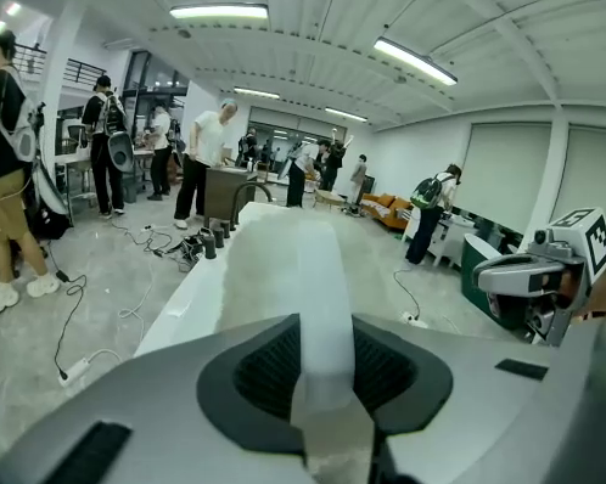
Q: Given 0.3 m, is the bathtub located at (179,298) nearer the camera than that? (yes/no)
A: no
Q: Between pixel (435,209) and pixel (306,83), what's closest to the camera? Reply in plain English.
A: Pixel (435,209) is nearer.
Q: Determine whether pixel (341,66) is positioned at a distance of less than 0.96 m from the camera. (yes/no)
A: no
Q: Pixel (413,90) is how far from the camera? Reply in plain English.
A: The depth is 2.21 m.
Q: Let me know the depth of pixel (464,207). Reply in plain English.
A: 2.53 m or so.
Q: Compute the norm of the vector from pixel (413,90) to the bathtub located at (179,298). Reply in plain English.
A: ~3.92 m
Q: How long would a straight line from pixel (435,209) to pixel (306,83) be? Reply in plain English.
A: approx 3.77 m
Q: is pixel (168,134) further away than 4 m from cam
(yes/no)
A: no
